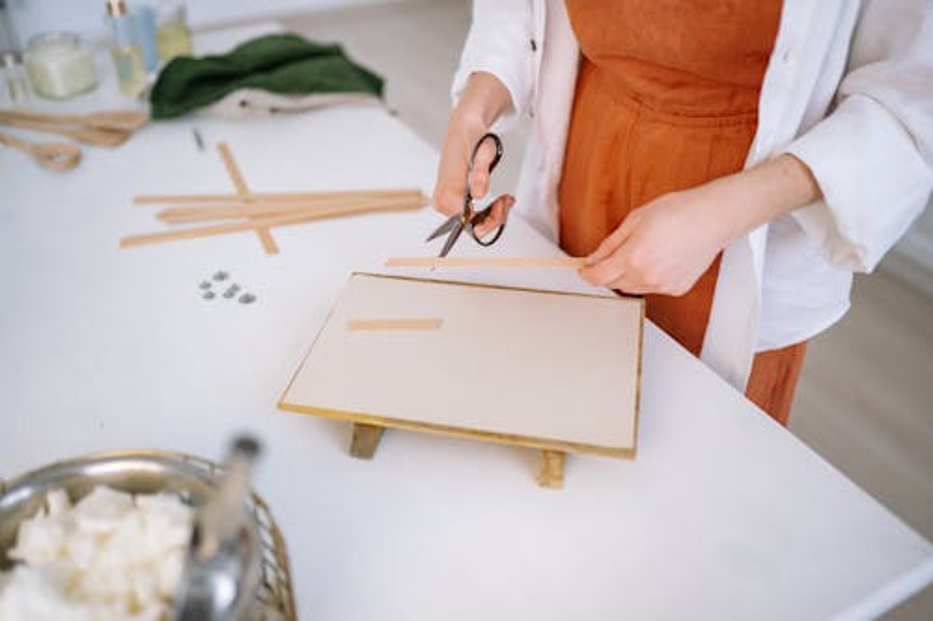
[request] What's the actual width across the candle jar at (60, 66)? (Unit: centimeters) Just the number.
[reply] 8.4
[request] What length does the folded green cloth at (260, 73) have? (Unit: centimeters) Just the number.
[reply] 27.3
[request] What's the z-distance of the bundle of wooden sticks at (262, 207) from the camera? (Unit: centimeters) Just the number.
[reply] 124.5
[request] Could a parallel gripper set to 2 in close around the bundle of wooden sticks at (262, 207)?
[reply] no
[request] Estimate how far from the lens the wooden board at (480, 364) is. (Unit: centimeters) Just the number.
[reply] 100.3
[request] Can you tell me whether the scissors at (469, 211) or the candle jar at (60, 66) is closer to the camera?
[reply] scissors
